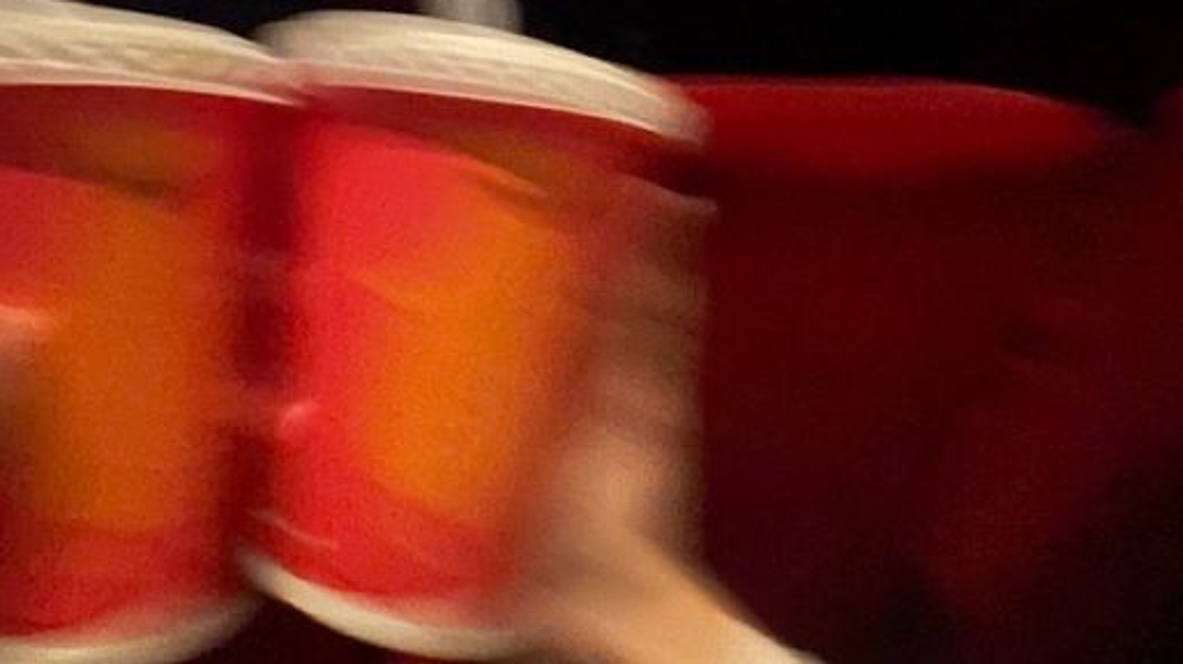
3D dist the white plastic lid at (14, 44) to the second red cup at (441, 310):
3.5 inches.
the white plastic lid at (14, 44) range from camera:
11.6 inches.
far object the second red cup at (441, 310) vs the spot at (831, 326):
The spot at (831, 326).
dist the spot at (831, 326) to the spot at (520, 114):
10.8 inches.
